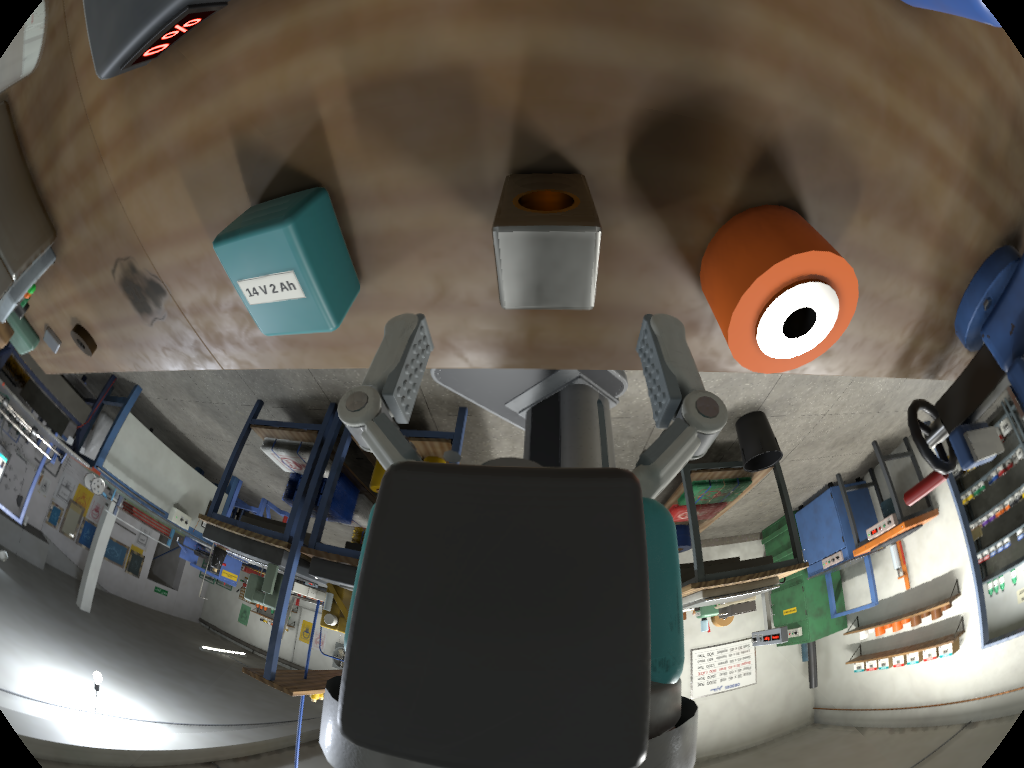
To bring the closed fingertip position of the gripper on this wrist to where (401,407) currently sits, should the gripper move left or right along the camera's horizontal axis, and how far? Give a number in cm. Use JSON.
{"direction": "left", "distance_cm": 3.8}

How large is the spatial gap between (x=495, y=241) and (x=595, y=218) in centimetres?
4.1

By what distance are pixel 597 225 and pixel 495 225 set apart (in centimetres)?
4.0

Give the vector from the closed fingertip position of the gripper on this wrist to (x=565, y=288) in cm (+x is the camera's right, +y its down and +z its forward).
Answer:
(1.6, -2.3, 3.5)

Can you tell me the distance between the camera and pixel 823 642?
2.334 meters

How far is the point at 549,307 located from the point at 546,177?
7.3 cm

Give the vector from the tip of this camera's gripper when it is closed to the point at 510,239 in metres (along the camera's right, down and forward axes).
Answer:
(-0.008, -0.039, 0.018)

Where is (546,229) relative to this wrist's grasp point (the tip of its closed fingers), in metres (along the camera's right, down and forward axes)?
(0.006, -0.041, 0.014)

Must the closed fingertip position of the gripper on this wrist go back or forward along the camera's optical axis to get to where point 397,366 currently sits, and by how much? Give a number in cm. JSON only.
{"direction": "back", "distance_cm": 1.8}

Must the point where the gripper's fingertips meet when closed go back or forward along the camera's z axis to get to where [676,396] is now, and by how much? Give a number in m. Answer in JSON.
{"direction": "back", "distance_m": 0.031}

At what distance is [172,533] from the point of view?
2.817 m

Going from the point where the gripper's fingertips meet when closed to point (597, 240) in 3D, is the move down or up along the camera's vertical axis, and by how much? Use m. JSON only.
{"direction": "up", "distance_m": 0.038}

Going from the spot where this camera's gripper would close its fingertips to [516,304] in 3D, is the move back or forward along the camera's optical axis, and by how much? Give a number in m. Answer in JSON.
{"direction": "forward", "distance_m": 0.044}

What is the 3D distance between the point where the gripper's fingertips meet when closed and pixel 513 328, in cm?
15.0

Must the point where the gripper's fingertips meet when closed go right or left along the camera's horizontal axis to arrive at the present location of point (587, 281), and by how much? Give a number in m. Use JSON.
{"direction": "right", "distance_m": 0.025}

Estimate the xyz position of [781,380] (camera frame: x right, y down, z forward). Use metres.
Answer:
(1.364, -0.018, 1.503)

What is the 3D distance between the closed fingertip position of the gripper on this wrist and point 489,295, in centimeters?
13.5

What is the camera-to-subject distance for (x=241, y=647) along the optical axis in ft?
15.732

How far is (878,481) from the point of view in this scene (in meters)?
2.203

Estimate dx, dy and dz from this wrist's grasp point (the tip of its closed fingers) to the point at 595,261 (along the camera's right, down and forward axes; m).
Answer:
(0.027, -0.032, 0.023)
